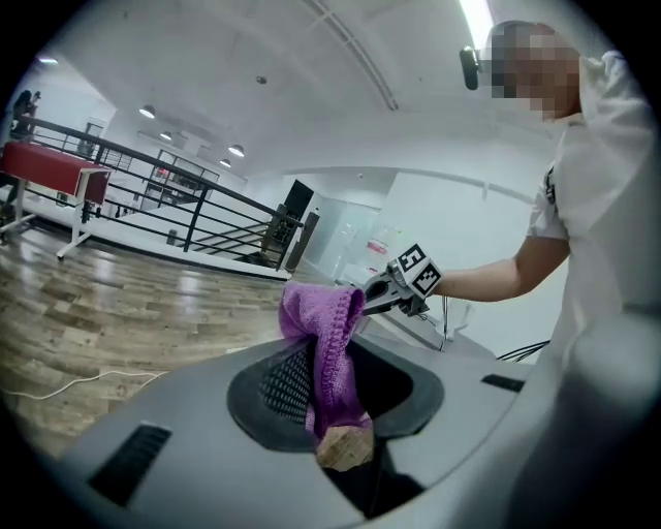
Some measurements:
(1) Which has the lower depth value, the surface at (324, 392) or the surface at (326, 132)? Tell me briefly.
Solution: The surface at (324, 392).
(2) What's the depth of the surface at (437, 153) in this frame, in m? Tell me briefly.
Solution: About 1.43 metres.
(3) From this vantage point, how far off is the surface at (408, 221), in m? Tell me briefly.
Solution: I'd estimate 1.53 metres.
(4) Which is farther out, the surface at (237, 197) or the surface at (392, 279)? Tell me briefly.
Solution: It would be the surface at (237, 197).
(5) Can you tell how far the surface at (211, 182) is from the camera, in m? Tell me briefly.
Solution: The depth is 1.47 metres.
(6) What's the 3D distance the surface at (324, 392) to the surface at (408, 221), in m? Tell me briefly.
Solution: Straight line: 1.73 metres.
